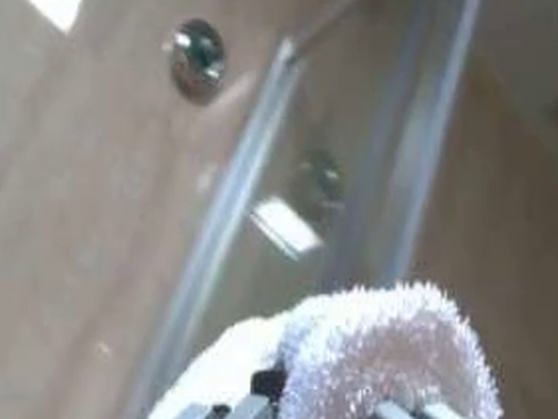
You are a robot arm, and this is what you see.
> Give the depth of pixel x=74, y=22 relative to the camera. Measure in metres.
roughly 0.916 metres
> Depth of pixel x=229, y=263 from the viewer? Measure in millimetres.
roughly 941 millimetres
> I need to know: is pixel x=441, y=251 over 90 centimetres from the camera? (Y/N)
Y
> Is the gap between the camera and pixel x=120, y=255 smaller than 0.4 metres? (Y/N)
N
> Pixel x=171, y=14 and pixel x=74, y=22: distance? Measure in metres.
roughly 0.152 metres
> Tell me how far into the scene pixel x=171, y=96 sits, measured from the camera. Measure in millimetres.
roughly 973 millimetres
